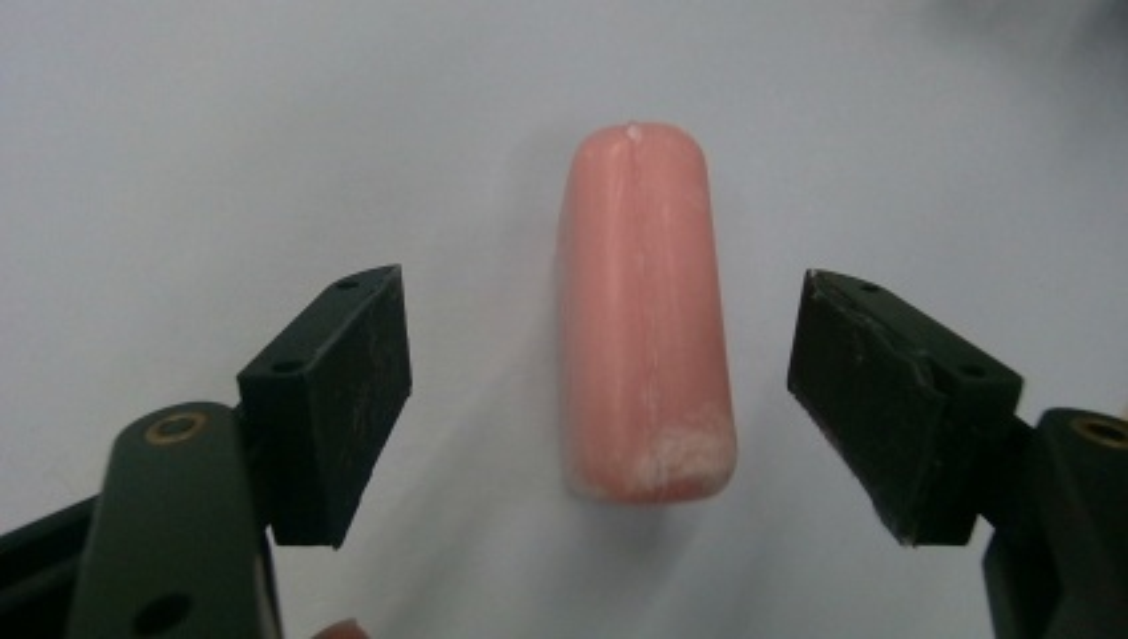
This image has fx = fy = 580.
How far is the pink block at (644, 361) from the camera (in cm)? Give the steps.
Real size ≈ 7.7 cm
Endpoints: (629, 123), (653, 500)
Apparent size = √((653 − 629)² + (500 − 123)²) = 378 px
Depth = focal length × real size ÷ apparent size = 580 × 7.7 ÷ 378 = 11.8 cm
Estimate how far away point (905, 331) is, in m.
0.082
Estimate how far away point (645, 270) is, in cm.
11.4
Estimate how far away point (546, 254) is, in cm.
17.0
